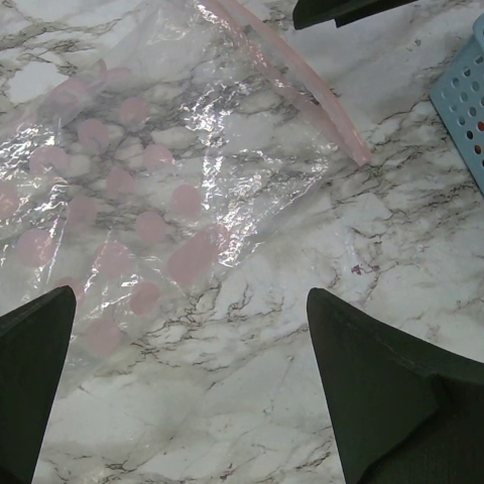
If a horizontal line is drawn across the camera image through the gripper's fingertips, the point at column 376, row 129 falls above it.
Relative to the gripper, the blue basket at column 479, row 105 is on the right.
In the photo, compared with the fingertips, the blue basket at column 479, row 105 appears higher.
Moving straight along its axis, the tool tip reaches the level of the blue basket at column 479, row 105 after 21.6 cm.
